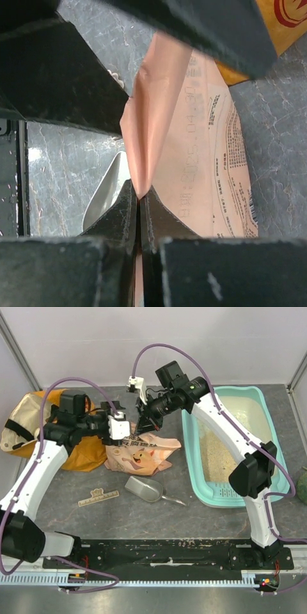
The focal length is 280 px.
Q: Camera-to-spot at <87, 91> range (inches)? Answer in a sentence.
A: In camera coordinates, the spot at <87, 91> has a depth of 5.6 inches.
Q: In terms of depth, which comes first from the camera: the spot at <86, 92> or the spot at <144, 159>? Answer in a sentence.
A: Weighing the spot at <86, 92> against the spot at <144, 159> for camera distance, the nearer is the spot at <144, 159>.
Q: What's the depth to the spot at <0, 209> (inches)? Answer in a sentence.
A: The estimated depth of the spot at <0, 209> from the camera is 17.8 inches.
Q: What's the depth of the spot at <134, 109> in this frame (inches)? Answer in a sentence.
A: The camera sees the spot at <134, 109> at a depth of 4.5 inches.
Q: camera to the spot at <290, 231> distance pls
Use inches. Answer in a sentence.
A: From the viewpoint of this photo, the spot at <290, 231> is 13.4 inches away.
